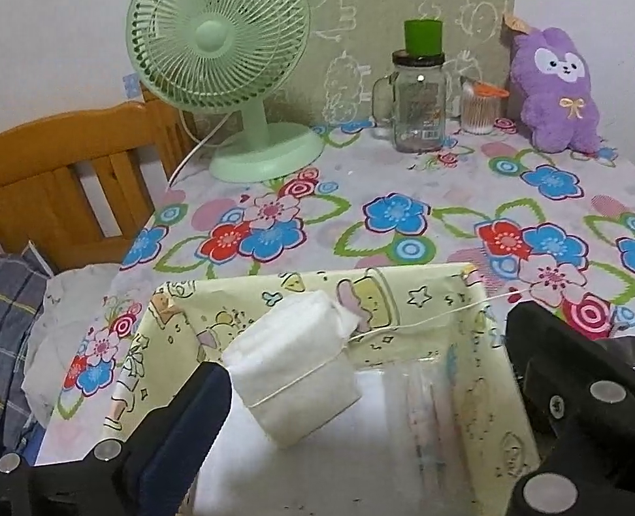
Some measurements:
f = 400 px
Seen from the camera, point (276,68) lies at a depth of 43 centimetres.
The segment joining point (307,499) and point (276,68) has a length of 42 centimetres.
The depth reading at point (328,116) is 67 centimetres.
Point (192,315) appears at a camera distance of 25 centimetres.
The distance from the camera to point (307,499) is 21 centimetres.
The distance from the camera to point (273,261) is 40 centimetres.
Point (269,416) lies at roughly 21 centimetres from the camera.
